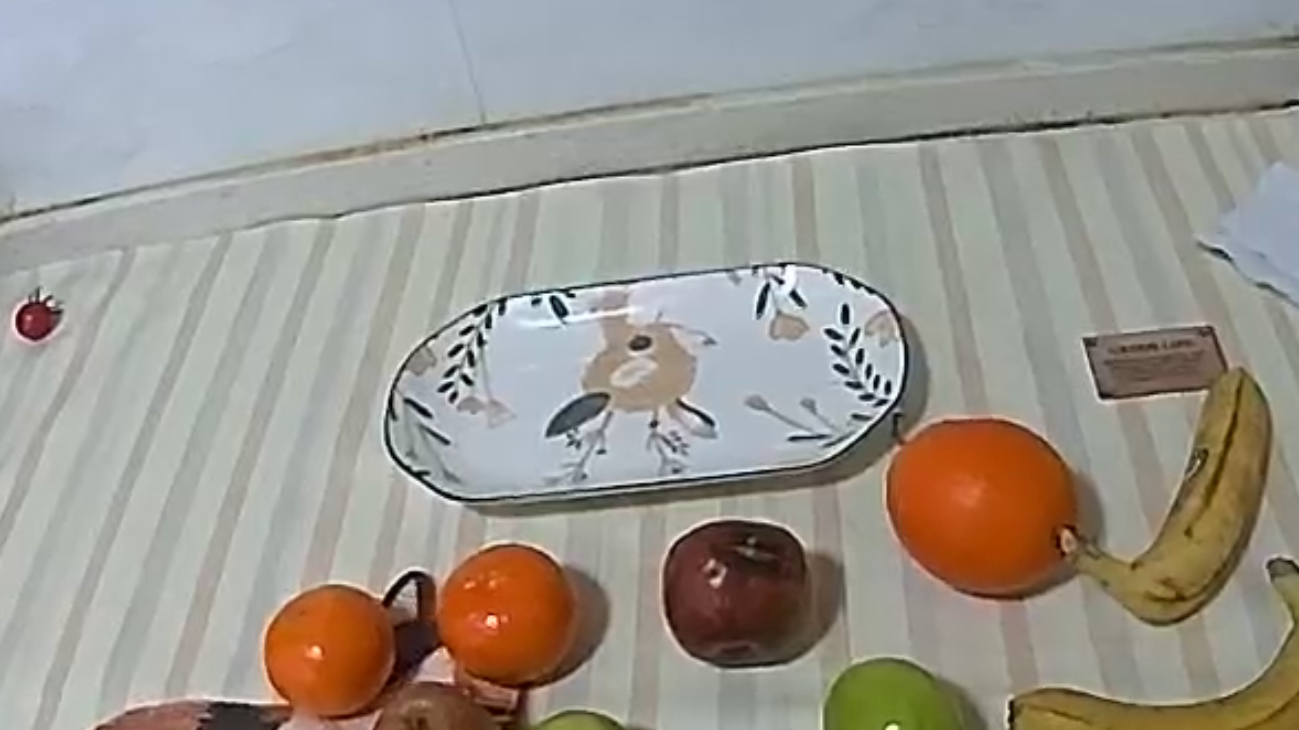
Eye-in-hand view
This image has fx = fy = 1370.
> Suppose a life-size photo of the dark red apple at column 731, row 576 is scaled to the real-world size of the oval patterned plate at column 768, row 367. Does it get enlarged?
yes
> Which way, left or right in the camera's view, would the dark red apple at column 731, row 576 move if kicked on the side turned away from the brown card at column 1136, row 367?
right
> An arm moving in from the image's left side grabs the first object it reaches horizontally. Which is it, the brown card at column 1136, row 367 or the dark red apple at column 731, row 576?
the dark red apple
> If the photo were rotated 90 degrees clockwise, which would be further left: the brown card at column 1136, row 367 or the dark red apple at column 731, row 576?
the dark red apple
> Along a one-metre shelf, which could you line up more of, end to end: the oval patterned plate at column 768, row 367 or the dark red apple at column 731, row 576?
the dark red apple
